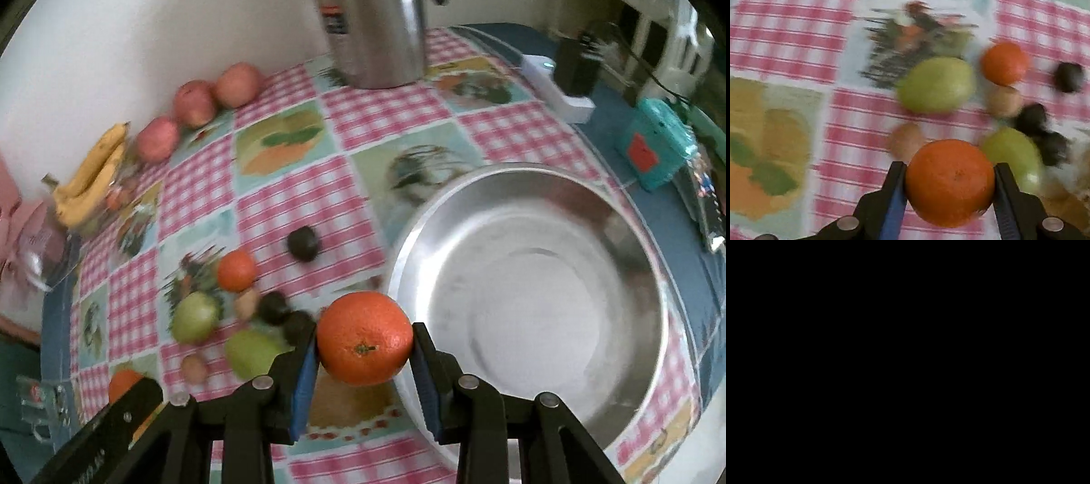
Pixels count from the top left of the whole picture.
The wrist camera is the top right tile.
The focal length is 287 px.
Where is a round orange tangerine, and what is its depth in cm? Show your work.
Position in the image: (950, 181)
Opposite edges: (906, 185), (994, 182)
Apparent span = sqrt((994 - 906)**2 + (185 - 182)**2) = 88 px
Actual span ~ 3.2 cm
Depth = focal length * actual span / apparent span = 287 * 3.2 / 88 = 10.4 cm
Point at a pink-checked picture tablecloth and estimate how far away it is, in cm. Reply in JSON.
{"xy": [801, 9], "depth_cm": 21.9}
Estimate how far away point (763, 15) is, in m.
0.210
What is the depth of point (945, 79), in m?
0.186
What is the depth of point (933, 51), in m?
0.229
